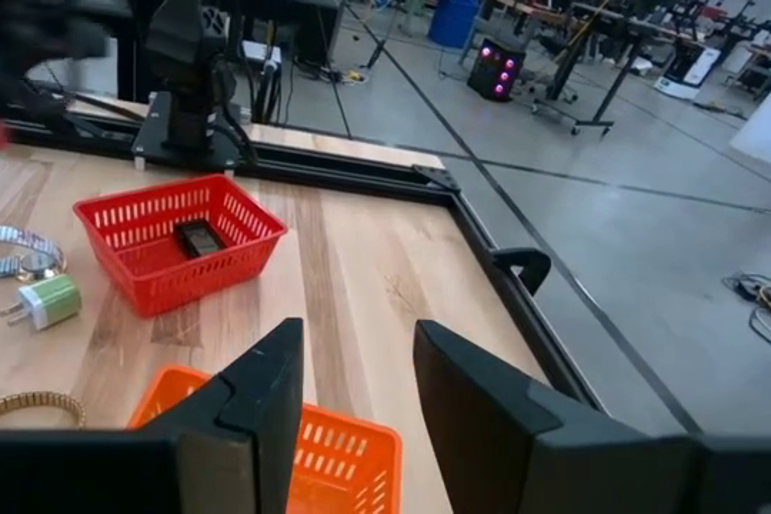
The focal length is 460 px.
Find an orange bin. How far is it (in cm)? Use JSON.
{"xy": [316, 450], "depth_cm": 29.4}
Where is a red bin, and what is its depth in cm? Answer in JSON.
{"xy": [182, 236], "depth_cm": 46.5}
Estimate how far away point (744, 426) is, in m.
1.805
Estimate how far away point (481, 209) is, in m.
2.767
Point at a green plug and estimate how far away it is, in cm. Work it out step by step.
Pixel: (44, 300)
Endpoints: (31, 286), (49, 326)
Size in the image = √((49 − 31)² + (326 − 286)²) = 44 px
Actual size ≈ 3.3 cm
Distance = focal length × actual size / size in the image = 460 × 3.3 / 44 = 34.5 cm
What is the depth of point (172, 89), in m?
0.534
